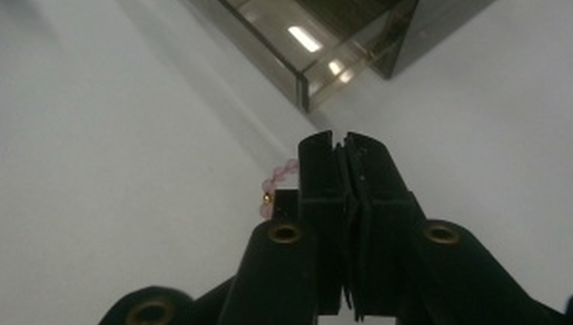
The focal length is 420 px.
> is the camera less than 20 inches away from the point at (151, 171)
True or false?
true
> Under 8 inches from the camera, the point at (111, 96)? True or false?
false
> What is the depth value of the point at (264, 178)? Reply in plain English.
The range from the camera to the point at (264, 178) is 9.0 inches.
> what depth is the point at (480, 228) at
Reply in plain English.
The point at (480, 228) lies at roughly 8.6 inches from the camera.
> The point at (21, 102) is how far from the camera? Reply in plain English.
Looking through the camera, the point at (21, 102) is about 9.7 inches away.
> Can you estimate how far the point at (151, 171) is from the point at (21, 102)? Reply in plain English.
The actual distance between the point at (21, 102) and the point at (151, 171) is close to 3.7 inches.
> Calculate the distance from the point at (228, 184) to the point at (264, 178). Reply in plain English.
The point at (228, 184) and the point at (264, 178) sit about 0.8 inches from each other.
